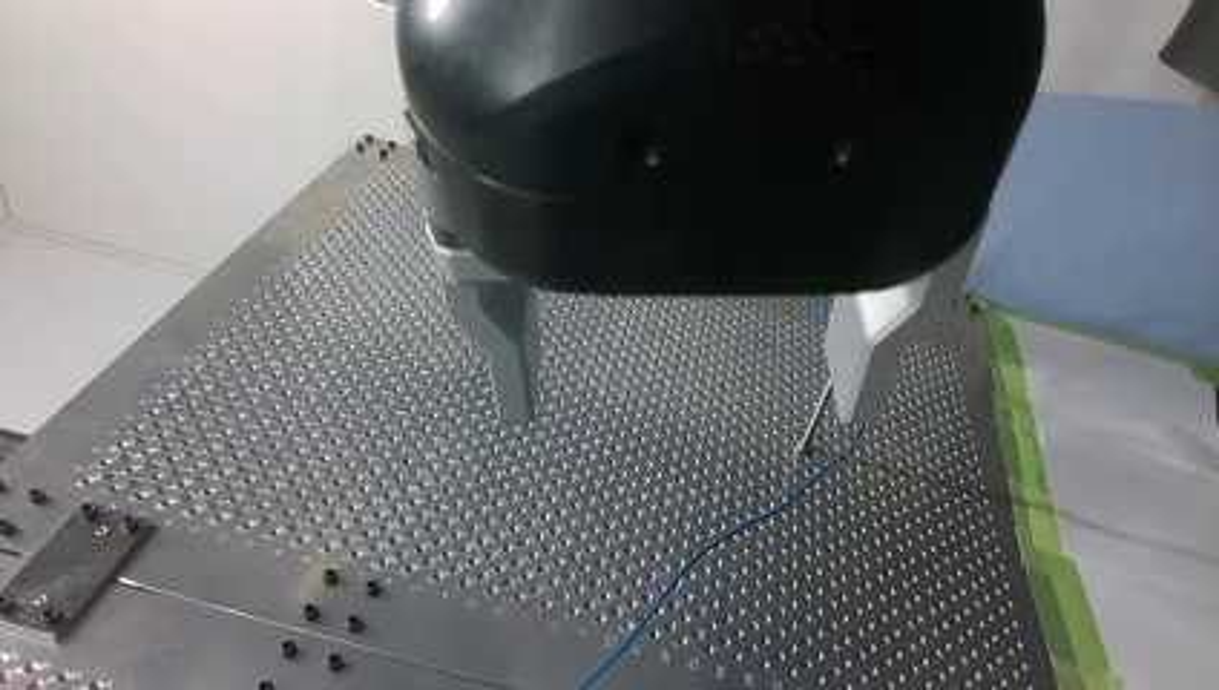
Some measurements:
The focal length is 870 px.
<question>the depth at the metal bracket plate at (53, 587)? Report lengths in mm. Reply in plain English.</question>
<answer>Relative to the camera, the metal bracket plate at (53, 587) sits at a depth of 551 mm.</answer>
